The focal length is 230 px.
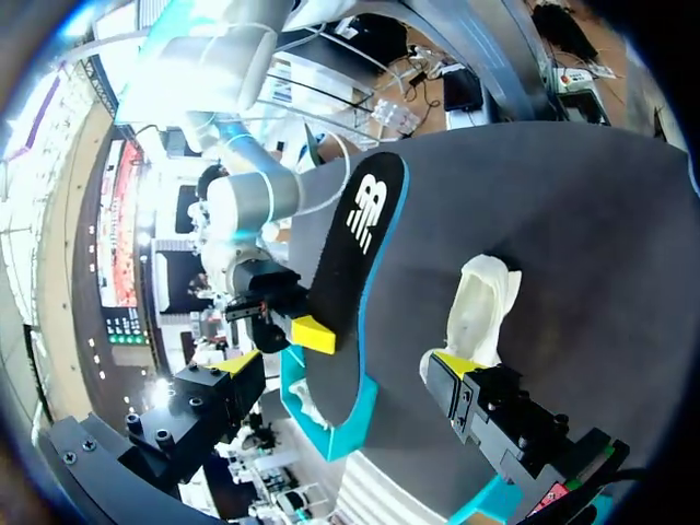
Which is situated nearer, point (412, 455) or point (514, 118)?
point (412, 455)

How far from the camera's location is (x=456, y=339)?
31.3 cm

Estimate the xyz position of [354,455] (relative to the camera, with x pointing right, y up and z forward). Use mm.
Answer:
(75, -1972, 1845)

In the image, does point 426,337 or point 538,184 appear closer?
point 538,184

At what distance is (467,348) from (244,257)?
357mm

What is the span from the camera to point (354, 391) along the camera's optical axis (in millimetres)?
168

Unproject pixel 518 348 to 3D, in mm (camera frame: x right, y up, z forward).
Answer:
(294, -138, 300)

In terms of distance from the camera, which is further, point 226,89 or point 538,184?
point 538,184

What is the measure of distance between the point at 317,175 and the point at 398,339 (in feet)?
2.180

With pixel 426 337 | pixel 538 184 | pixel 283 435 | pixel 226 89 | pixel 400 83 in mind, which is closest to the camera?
pixel 226 89

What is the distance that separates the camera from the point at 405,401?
1.630 feet

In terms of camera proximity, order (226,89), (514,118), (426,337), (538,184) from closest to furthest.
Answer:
(226,89) → (538,184) → (426,337) → (514,118)

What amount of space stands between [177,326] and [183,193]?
3.525 metres

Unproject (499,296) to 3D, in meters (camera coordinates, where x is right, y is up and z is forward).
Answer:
(0.213, -0.041, 0.274)

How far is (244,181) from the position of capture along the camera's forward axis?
32.8 cm

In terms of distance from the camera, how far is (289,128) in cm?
320.1

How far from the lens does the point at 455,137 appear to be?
395 millimetres

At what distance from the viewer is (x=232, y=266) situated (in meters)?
0.301

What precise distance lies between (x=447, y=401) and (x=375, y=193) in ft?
0.458

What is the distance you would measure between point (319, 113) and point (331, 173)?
1.543 m

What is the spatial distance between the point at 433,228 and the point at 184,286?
20.736 ft

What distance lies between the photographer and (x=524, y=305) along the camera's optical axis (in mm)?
301

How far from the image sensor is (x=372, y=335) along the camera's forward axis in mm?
603
